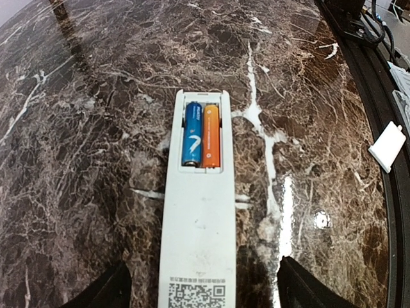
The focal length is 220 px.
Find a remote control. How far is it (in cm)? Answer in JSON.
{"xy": [195, 224], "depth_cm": 10.0}
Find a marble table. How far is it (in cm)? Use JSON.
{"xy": [77, 160], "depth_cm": 14.1}
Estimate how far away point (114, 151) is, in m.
0.144
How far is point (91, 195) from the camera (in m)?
0.129
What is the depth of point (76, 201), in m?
0.126
